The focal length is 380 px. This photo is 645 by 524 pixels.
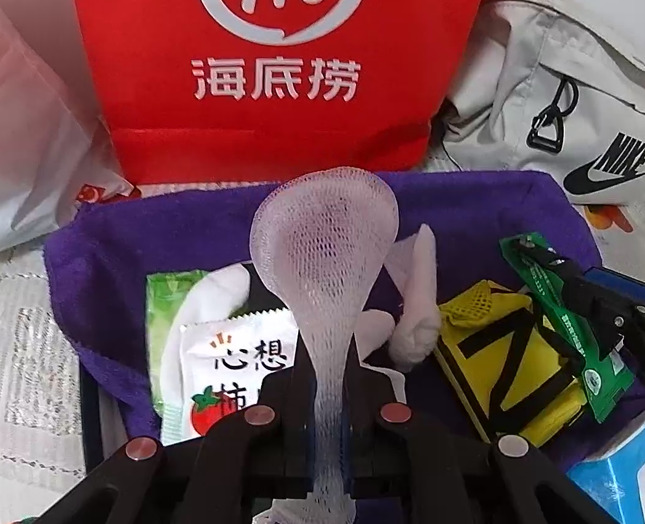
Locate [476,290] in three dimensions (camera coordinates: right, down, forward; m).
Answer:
(0.091, 0.018, 0.210)

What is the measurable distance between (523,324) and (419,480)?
0.560 ft

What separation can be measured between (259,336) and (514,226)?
0.218m

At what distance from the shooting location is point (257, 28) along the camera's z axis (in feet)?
0.548

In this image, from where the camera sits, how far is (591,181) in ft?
0.910

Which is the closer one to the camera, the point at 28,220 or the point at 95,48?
the point at 95,48

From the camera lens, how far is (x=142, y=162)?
0.239 m

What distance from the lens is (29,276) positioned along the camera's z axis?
0.199 meters

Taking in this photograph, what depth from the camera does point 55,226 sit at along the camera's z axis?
208 millimetres

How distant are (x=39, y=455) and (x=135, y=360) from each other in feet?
0.291

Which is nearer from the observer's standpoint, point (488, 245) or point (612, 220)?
point (488, 245)

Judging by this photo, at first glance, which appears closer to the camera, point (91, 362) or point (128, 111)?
point (91, 362)

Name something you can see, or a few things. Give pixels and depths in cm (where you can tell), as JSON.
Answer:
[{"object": "white foam net", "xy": [326, 241]}, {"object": "purple cloth", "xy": [206, 217], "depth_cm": 21.4}, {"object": "strawberry", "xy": [237, 370], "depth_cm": 14.5}]

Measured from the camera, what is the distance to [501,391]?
18.2 cm

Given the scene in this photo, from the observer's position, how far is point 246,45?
0.175 metres

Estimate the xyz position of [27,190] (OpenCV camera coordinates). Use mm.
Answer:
(-183, -42, 179)

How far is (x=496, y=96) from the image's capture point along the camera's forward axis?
24.8 cm

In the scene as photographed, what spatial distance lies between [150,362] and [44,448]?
0.303 feet
